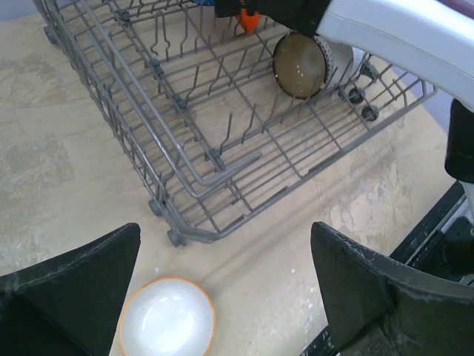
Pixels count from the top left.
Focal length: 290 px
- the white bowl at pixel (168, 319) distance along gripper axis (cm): 3.9
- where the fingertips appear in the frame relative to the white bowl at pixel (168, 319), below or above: above
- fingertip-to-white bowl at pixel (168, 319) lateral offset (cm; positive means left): 8.8
